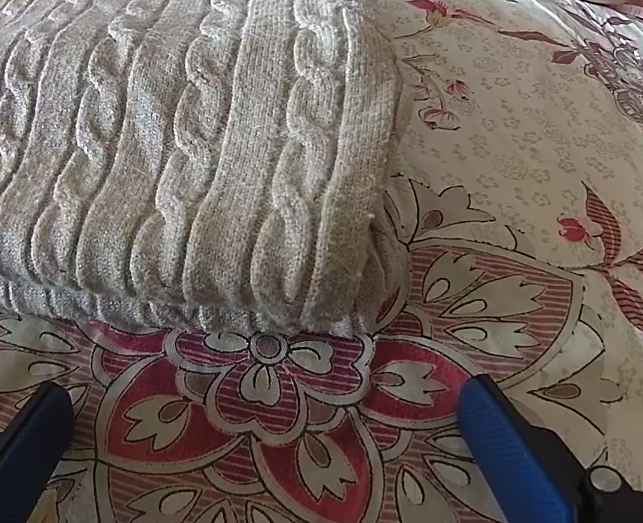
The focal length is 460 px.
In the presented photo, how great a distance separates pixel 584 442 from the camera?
0.11m

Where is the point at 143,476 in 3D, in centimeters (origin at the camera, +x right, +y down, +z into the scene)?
(-4.1, 5.2, 9.6)

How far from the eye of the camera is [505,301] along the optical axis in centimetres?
13.3

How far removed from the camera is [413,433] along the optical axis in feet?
0.36

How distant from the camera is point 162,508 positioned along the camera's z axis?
0.304ft

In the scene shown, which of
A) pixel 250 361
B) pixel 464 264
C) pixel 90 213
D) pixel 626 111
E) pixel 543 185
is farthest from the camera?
pixel 626 111

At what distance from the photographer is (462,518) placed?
97 mm

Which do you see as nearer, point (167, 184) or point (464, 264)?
point (167, 184)

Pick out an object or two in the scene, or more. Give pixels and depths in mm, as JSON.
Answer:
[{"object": "bedspread", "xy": [604, 216], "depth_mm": 157}]

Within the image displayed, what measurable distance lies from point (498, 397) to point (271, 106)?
0.285 ft

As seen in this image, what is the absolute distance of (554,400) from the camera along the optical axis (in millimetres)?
116

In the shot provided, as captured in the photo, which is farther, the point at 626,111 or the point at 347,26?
the point at 626,111

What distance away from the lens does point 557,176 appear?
0.17 metres

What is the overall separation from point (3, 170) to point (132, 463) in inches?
3.21

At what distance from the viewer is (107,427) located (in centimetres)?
10.2

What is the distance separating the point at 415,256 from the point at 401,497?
71 mm

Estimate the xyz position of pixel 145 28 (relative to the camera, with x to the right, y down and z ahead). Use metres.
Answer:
(-0.049, -0.067, 0.114)

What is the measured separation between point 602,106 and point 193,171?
0.720 feet
